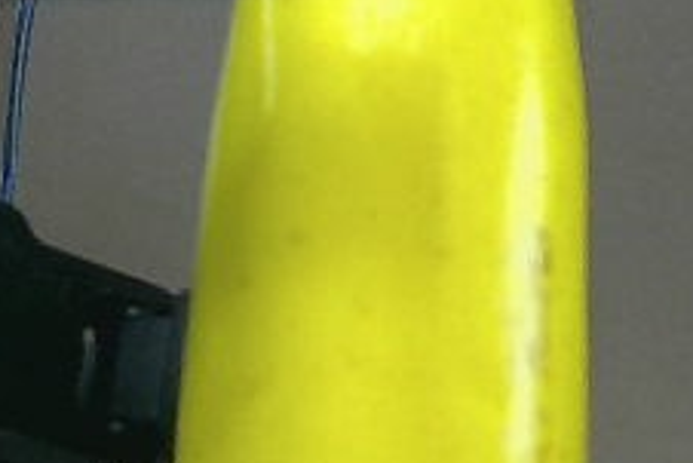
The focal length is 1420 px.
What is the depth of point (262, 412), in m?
0.130
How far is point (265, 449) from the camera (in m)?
0.130
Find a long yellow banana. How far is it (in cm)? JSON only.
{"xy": [384, 378], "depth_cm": 12.7}
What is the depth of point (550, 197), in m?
0.130
